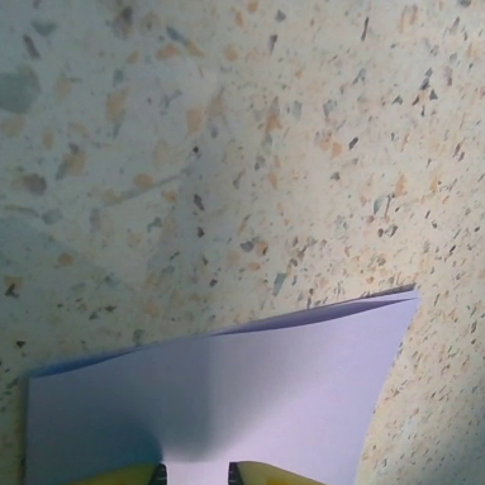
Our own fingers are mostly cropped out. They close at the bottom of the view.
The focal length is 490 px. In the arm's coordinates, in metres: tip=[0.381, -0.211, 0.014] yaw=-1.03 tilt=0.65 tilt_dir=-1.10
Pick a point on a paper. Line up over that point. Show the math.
Paper: at (280, 391)
Where the gripper would land: (180, 470)
Offset right in the picture: about 0.025 m
Offset up in the picture: about 0.008 m
Picture right, in the arm's axes = (cos(yaw), sin(yaw)) = (cos(-1.03), sin(-1.03)) = (0.515, -0.857)
Picture up, in the arm's axes = (-sin(yaw), cos(yaw)) = (0.857, 0.515)
Move = offset right * picture right + offset up * picture up = 0.025 * (0.515, -0.857) + 0.008 * (0.857, 0.515) = (0.020, -0.017) m
New position = tip + move = (0.381, -0.211) + (0.020, -0.017) = (0.401, -0.228) m
Length of the move = sqrt(0.020^2 + (-0.017)^2) = 0.026 m
Already lined up (within 0.02 m)? 0.026 >= 0.02, so no
